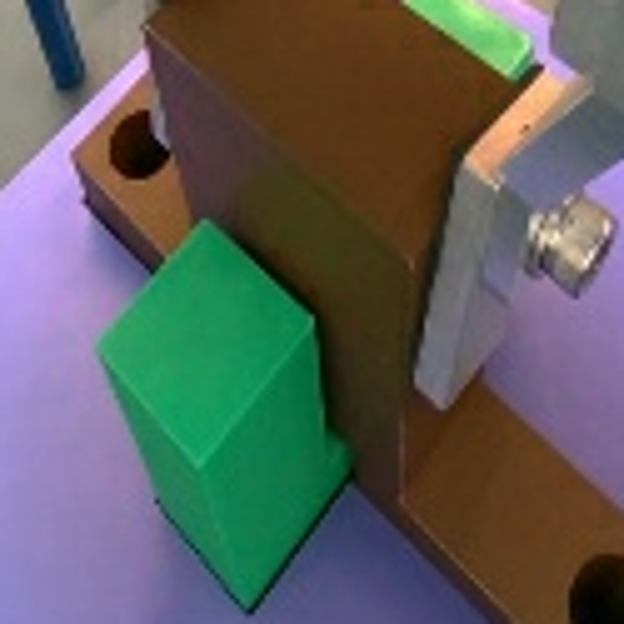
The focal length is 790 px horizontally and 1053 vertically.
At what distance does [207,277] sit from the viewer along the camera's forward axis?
0.148 metres

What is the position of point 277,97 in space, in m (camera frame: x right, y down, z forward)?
(-0.006, -0.028, 0.138)

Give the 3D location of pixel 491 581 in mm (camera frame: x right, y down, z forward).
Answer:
(38, 43, 166)

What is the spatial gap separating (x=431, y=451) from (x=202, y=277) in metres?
0.068

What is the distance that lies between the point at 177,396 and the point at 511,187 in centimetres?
6.2

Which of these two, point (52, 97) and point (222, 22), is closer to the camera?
point (222, 22)

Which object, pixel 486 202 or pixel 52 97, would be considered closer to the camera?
pixel 486 202

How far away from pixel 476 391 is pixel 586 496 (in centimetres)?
3.3

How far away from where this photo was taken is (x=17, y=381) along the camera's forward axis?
0.686ft

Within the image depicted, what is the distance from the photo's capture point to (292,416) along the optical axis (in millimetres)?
150

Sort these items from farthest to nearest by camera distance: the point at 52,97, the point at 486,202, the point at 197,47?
1. the point at 52,97
2. the point at 197,47
3. the point at 486,202

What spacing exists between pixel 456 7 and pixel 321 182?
6.7cm

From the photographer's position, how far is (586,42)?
99 mm

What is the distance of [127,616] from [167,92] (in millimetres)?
90

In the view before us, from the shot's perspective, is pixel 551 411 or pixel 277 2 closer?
pixel 277 2

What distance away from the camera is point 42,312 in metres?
0.219

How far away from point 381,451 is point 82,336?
3.59 inches

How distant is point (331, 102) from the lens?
5.38 inches

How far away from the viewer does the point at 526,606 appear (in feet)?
0.524

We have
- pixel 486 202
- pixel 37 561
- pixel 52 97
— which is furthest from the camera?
pixel 52 97

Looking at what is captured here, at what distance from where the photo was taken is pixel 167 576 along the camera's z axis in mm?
182

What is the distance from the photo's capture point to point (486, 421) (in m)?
0.192

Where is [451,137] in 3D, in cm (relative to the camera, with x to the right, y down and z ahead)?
(2.3, -2.1, 13.1)
